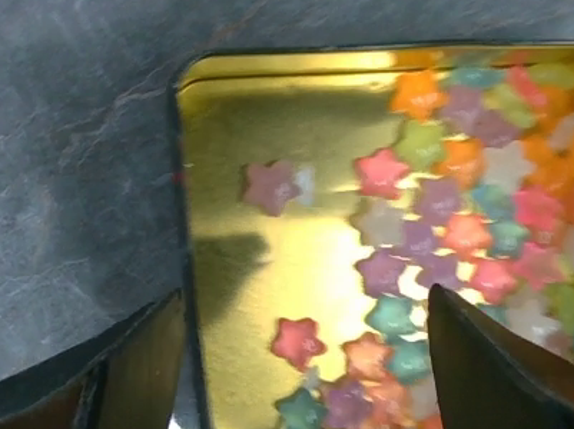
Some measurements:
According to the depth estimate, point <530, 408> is 8 centimetres from the camera.
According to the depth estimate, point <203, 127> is 21 centimetres from the camera.
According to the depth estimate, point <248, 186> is 22 centimetres from the camera.
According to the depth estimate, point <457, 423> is 12 centimetres from the camera.
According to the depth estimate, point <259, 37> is 22 centimetres from the camera.
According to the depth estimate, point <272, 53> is 21 centimetres from the camera.
